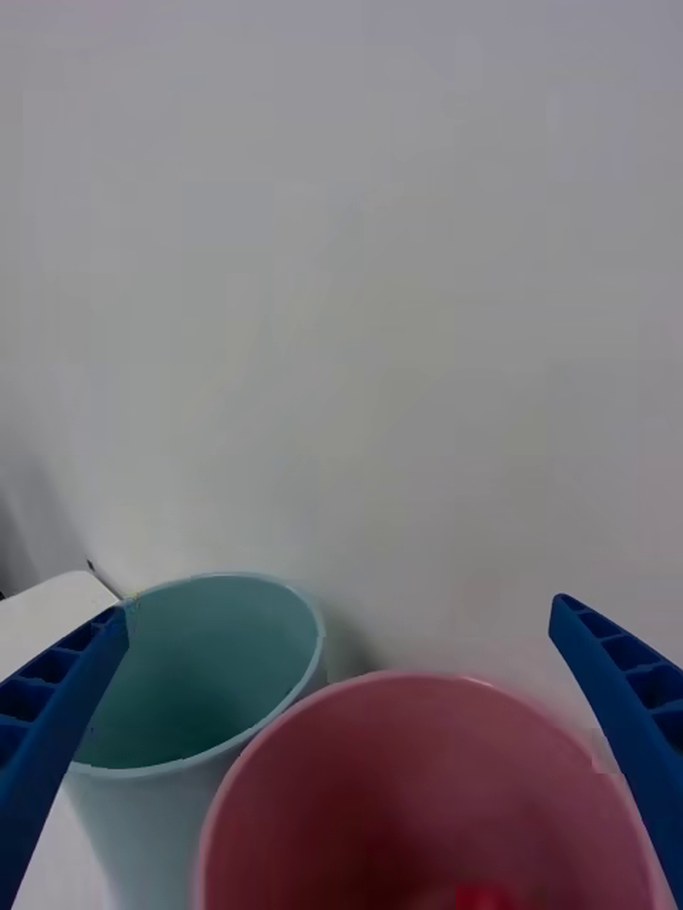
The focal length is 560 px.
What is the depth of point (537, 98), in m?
0.183
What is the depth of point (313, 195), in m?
0.267
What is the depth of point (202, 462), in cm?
44.7
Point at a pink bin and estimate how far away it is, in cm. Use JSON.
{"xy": [376, 791], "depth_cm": 29.0}
